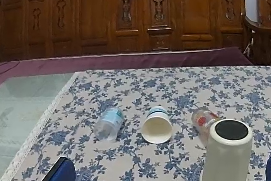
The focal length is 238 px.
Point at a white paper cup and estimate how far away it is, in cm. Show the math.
Position in the image: (157, 125)
Opposite edges: (140, 128), (171, 122)
Size in the image = sqrt((171 - 140)^2 + (128 - 122)^2) = 32 px
True size ≈ 7.2 cm
Distance = focal length * true size / size in the image = 238 * 7.2 / 32 = 53.6 cm
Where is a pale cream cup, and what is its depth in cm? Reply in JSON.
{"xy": [227, 163], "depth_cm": 34.6}
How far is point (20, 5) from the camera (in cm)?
150.3
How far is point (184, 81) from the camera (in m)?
0.863
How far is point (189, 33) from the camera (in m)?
1.583
